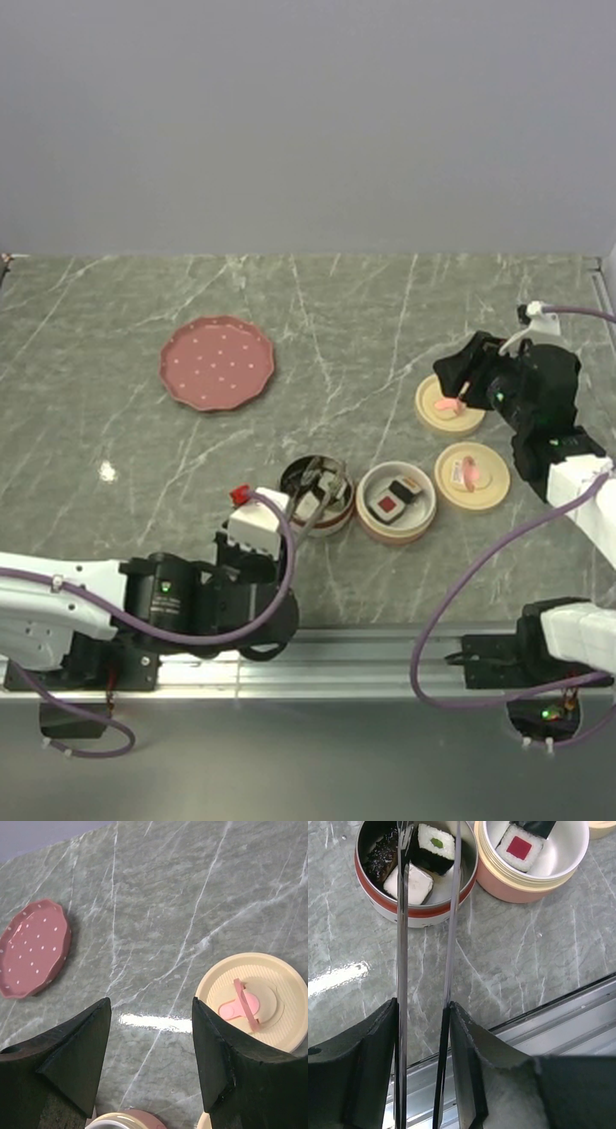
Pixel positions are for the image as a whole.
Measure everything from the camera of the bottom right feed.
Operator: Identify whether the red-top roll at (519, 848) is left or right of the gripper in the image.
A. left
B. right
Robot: B
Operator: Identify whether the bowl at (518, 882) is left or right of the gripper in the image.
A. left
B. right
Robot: B
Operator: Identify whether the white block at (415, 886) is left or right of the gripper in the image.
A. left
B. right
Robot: A
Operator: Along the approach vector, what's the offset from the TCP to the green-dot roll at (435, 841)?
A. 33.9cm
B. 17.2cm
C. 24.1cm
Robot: B
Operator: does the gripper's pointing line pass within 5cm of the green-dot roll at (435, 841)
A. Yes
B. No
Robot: A
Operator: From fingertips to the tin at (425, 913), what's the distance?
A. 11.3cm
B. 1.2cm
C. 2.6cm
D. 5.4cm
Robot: A
